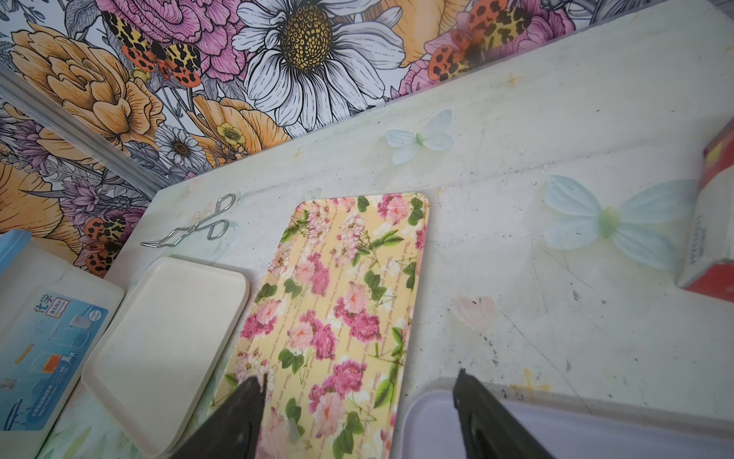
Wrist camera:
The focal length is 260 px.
To get my fingers lined up with the yellow floral tray at (325, 333), which way and how far do I move sideways? Round it.
4 centimetres left to line up with the yellow floral tray at (325, 333).
